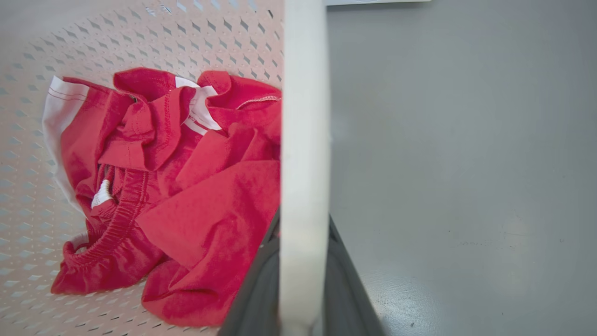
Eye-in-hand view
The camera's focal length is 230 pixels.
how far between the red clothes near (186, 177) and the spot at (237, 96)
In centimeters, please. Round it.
7
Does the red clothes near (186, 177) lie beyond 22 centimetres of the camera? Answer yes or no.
No.
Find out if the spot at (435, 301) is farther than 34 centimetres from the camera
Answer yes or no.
No.
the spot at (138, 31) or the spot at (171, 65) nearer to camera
spot at (138, 31)
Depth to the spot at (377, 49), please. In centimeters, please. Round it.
18
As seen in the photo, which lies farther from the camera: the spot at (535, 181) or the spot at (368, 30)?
spot at (368, 30)
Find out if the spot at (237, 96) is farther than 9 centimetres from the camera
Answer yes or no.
Yes.
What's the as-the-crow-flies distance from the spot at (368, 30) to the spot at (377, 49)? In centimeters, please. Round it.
2
